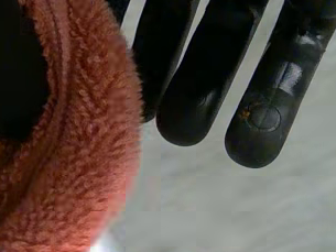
(1) Is the separation between the spot at pixel (190, 207) and the camera under 90 cm? True or false?
Solution: true
(2) Camera-to-spot at pixel (277, 228) range, in cm? Digits only.
Solution: 58.1
(3) Quick sanity check: the spot at pixel (327, 187) more than 90 cm out from the camera? True or false?
Solution: false
(4) Is the spot at pixel (182, 207) more distant from the camera than 40 cm? True or false?
Solution: true
